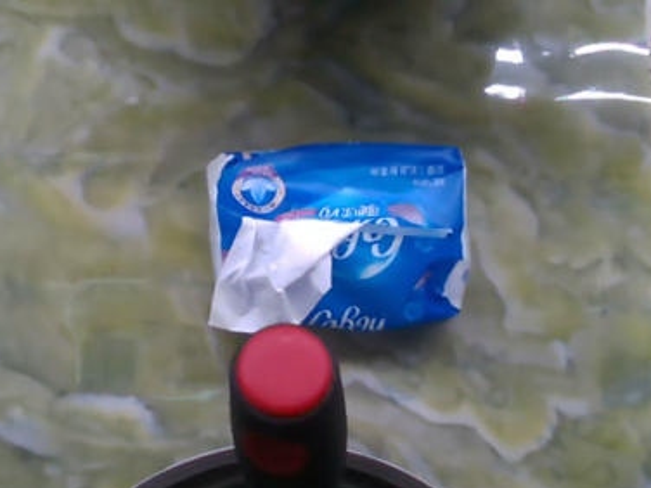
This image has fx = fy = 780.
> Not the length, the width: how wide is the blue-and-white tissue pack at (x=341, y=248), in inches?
Roughly 5.6 in.
